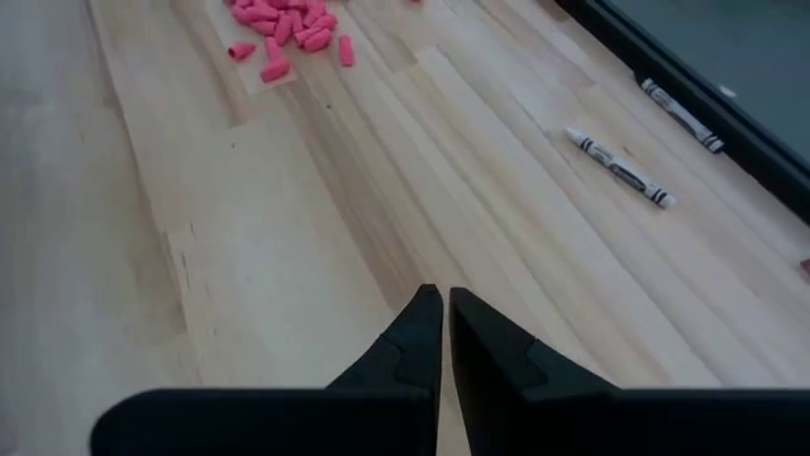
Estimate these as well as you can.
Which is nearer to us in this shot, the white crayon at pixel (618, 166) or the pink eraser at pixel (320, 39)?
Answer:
the white crayon
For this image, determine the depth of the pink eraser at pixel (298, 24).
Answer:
354 mm
